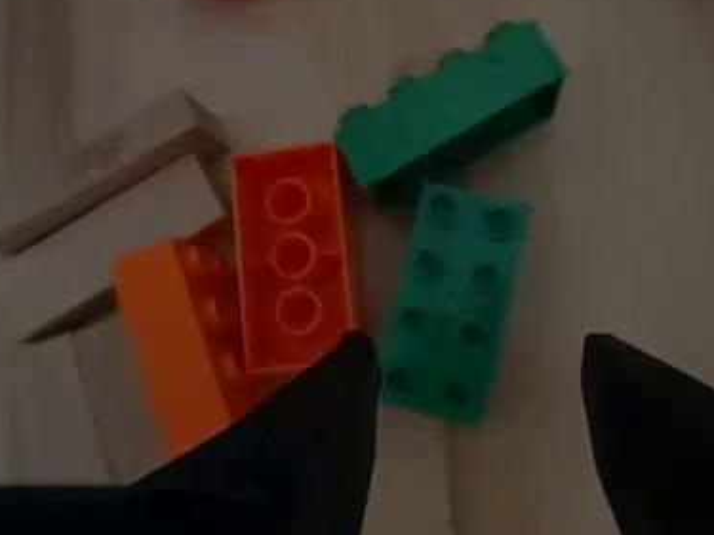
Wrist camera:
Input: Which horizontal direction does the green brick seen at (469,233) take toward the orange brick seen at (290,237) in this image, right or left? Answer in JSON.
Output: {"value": "left"}
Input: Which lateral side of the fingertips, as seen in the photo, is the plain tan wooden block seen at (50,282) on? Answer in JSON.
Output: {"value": "left"}
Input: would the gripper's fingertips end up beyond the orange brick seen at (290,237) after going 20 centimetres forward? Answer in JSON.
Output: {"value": true}
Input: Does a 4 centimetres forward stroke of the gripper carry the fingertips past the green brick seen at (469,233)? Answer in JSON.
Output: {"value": false}
